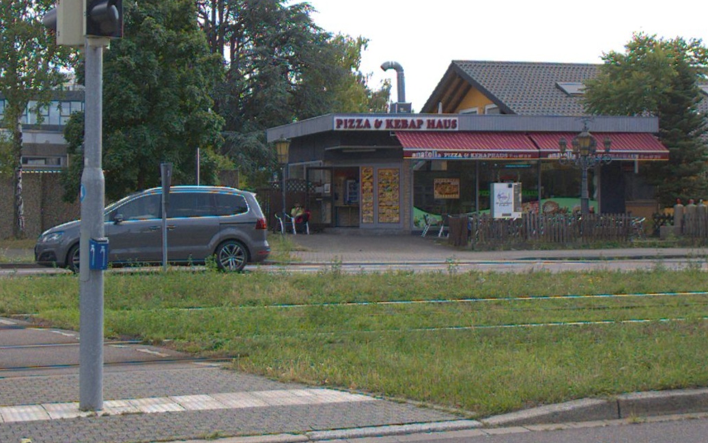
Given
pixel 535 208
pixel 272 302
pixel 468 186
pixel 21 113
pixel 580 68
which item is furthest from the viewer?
pixel 580 68

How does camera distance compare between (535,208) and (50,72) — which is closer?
(50,72)

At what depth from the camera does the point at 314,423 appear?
711 centimetres

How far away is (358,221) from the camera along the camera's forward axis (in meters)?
41.4

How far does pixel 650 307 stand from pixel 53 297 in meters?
8.09

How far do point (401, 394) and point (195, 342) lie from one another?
364 centimetres

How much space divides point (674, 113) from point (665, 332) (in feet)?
98.6

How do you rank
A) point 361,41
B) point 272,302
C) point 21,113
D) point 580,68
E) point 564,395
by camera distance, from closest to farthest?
point 564,395, point 272,302, point 21,113, point 580,68, point 361,41

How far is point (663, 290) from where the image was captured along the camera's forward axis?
58.4 ft

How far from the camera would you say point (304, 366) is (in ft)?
29.1

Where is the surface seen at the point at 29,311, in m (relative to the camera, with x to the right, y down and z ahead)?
(-4.20, 1.11, 14.07)

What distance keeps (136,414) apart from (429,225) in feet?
103

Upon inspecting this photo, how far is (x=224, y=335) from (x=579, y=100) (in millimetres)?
33273

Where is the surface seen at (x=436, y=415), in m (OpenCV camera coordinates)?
(0.54, 1.22, 7.34)

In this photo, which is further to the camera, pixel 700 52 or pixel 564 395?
pixel 700 52

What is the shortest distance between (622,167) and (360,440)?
35.2 meters

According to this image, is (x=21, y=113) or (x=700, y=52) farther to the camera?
(x=700, y=52)

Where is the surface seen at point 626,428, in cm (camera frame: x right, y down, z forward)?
(174, 127, 724)

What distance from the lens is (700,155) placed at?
129 ft

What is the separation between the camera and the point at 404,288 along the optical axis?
1675 cm

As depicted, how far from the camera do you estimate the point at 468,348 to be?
32.8 ft

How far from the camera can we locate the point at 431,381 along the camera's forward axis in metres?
8.25

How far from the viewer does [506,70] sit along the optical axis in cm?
5047
